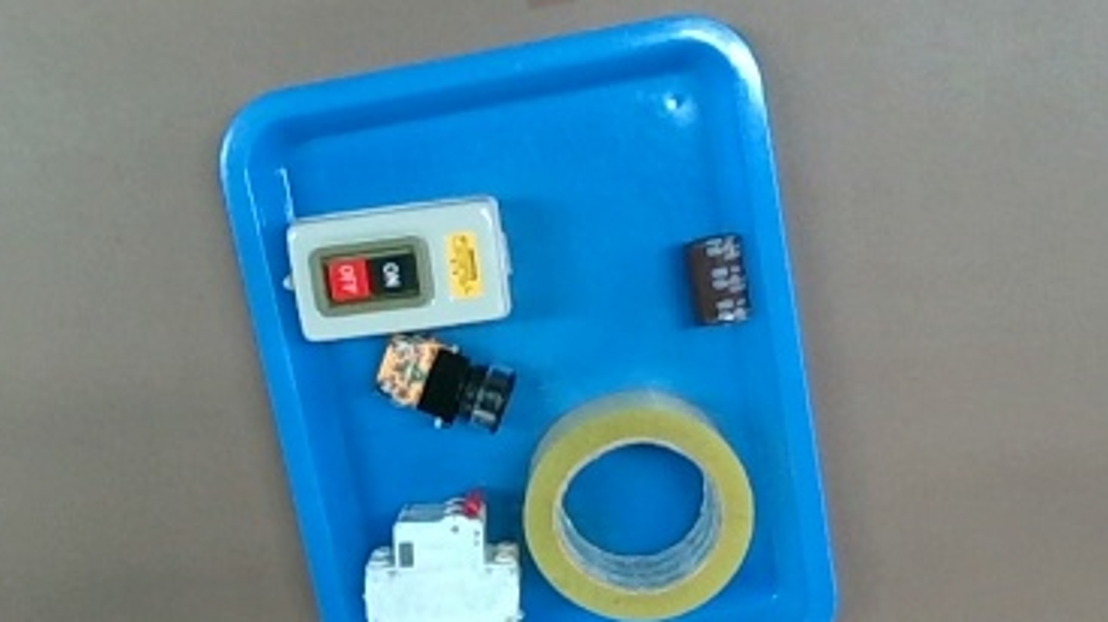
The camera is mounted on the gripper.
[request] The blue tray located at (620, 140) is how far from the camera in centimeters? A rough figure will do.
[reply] 59 centimetres
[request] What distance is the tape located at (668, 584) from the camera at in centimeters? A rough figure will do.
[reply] 59 centimetres
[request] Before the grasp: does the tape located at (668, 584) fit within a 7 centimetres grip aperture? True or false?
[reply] false
